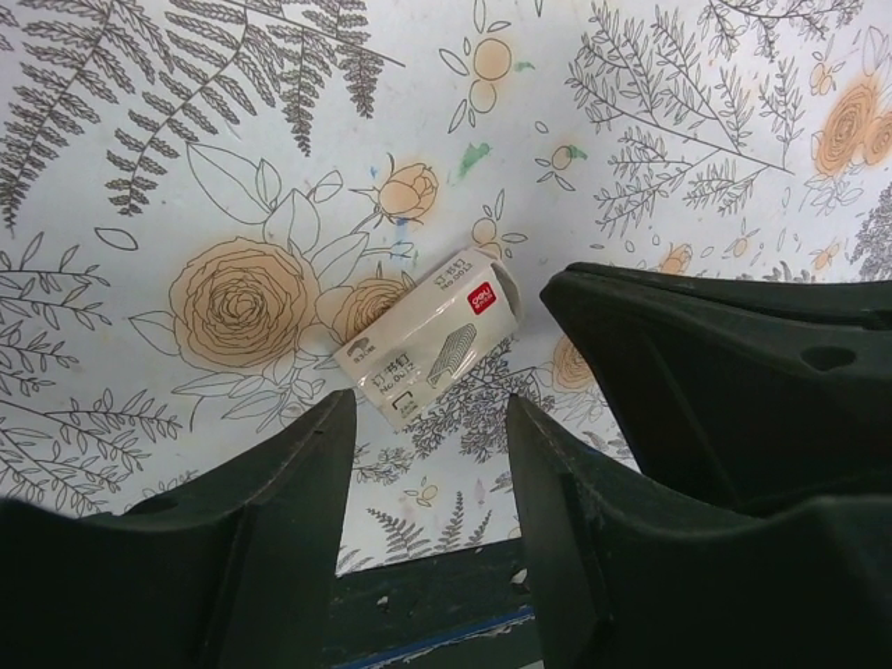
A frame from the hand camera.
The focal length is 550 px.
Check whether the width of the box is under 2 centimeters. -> no
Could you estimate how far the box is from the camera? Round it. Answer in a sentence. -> It's roughly 17 centimeters from the lens.
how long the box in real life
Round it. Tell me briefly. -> Roughly 6 centimeters.
